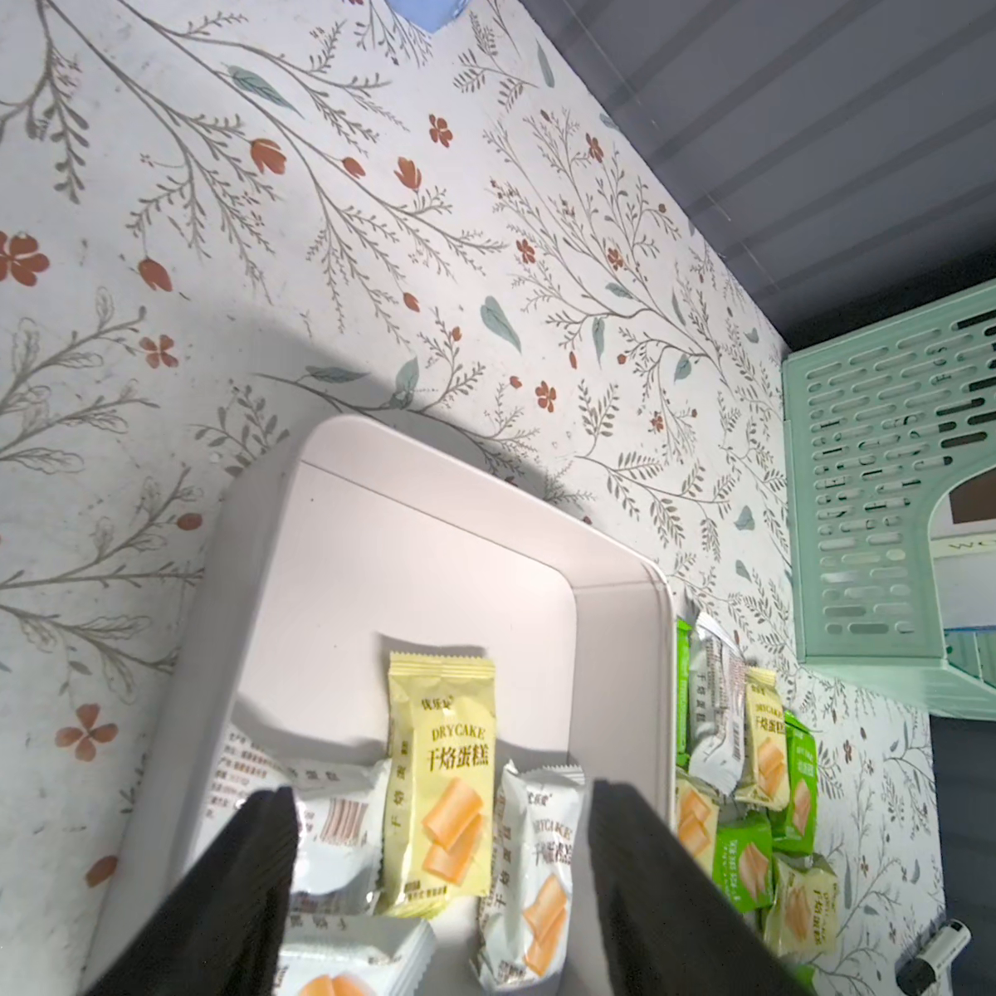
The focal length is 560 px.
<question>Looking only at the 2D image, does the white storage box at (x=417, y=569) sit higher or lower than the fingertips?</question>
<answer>higher</answer>
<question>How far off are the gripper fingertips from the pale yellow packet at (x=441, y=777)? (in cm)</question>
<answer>12.2 centimeters</answer>
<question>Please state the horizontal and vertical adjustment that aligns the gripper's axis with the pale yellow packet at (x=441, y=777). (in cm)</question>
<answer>right 0.3 centimeters, then down 9.3 centimeters</answer>
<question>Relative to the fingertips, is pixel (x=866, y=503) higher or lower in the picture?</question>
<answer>higher</answer>
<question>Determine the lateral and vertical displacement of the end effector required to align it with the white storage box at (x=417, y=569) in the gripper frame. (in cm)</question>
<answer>left 0.7 centimeters, then down 4.4 centimeters</answer>
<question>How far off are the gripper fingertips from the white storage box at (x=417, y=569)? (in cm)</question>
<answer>14.2 centimeters</answer>
